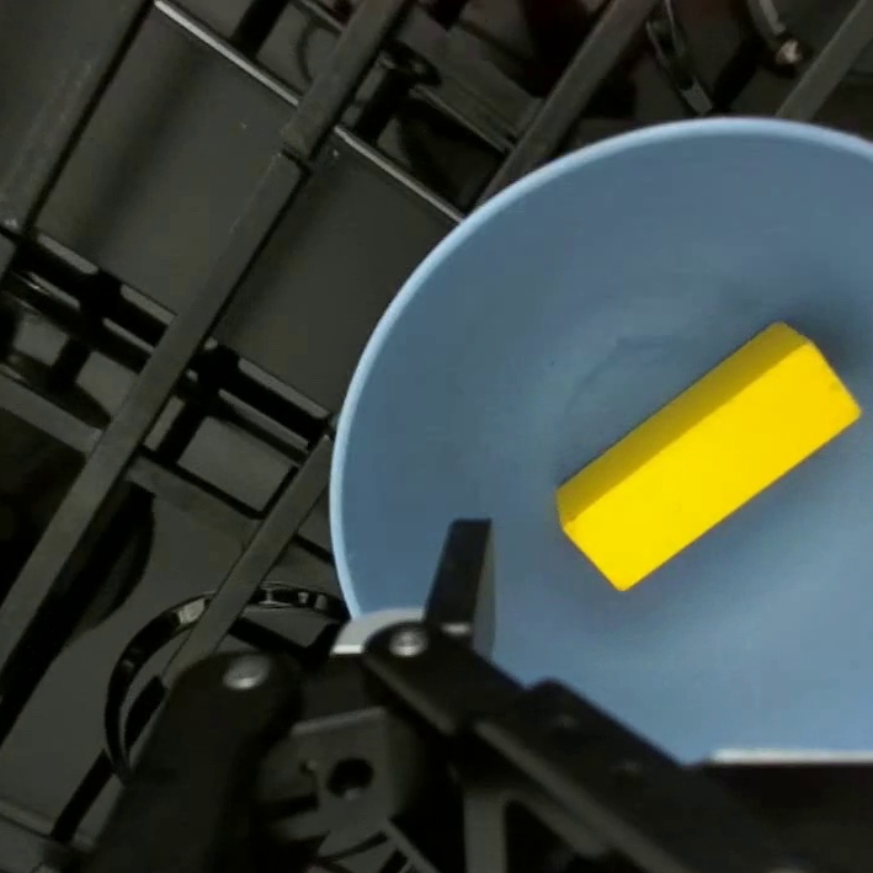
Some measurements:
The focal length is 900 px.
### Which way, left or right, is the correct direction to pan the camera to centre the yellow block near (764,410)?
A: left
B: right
B

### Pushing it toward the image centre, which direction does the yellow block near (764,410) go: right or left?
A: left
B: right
A

